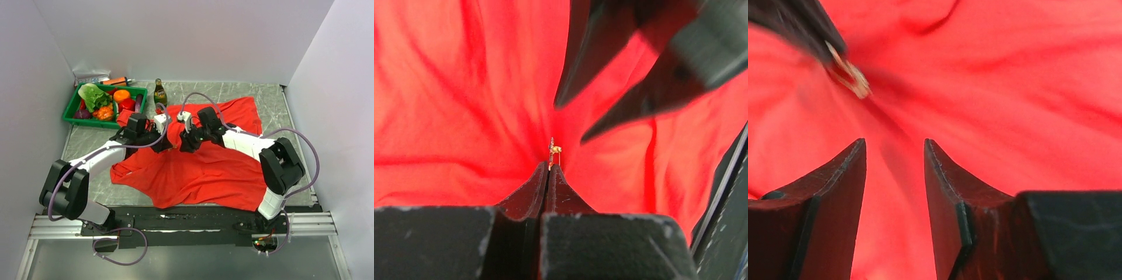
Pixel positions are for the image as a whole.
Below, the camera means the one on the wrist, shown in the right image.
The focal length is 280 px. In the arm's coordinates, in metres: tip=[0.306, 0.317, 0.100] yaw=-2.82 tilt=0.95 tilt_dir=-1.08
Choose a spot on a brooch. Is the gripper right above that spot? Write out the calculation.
Brooch: at (854, 77)
Spot straight below the gripper: (920, 139)
Offset right in the image ≈ -0.015 m
Offset up in the image ≈ 0.034 m
Image right, in the arm's axes = (cos(yaw), sin(yaw)) = (cos(-2.82), sin(-2.82)) = (-0.949, -0.316)
Image up, in the arm's axes = (-sin(yaw), cos(yaw)) = (0.316, -0.949)
Move = offset right · image right + offset up · image up = -0.015 · (-0.949, -0.316) + 0.034 · (0.316, -0.949) = (0.025, -0.028) m
Target = tip + move = (0.306, 0.317) + (0.025, -0.028) = (0.331, 0.289) m
Distance to move = √(0.025² + (-0.028)²) = 0.038 m
Lined up (within 0.02 m)? 0.038 ≥ 0.02, so no
